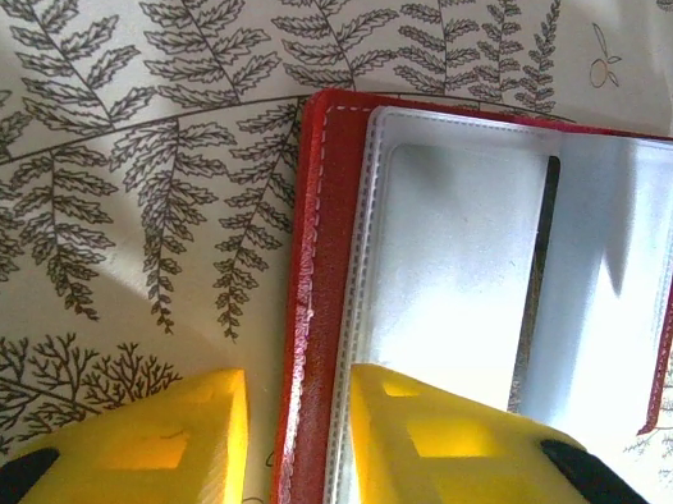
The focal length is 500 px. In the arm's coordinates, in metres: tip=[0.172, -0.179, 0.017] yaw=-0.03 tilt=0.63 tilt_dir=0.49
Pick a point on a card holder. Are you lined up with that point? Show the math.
Card holder: pixel (453, 183)
Spot straight below the gripper: (295, 390)
Error right in the image ≈ 0.035 m
Error up in the image ≈ 0.038 m
Image right, in the arm's axes = (cos(yaw), sin(yaw)) = (cos(-0.03), sin(-0.03)) = (1.000, -0.030)
Image up, in the arm's axes = (-sin(yaw), cos(yaw)) = (0.030, 1.000)
Move = error right · image right + error up · image up = 0.035 · (1.000, -0.030) + 0.038 · (0.030, 1.000) = (0.036, 0.037) m
Target = tip + move = (0.172, -0.179) + (0.036, 0.037) = (0.208, -0.142) m
Length of the move = √(0.036² + 0.037²) = 0.052 m
Lined up (within 0.02 m)? 0.052 ≥ 0.02, so no
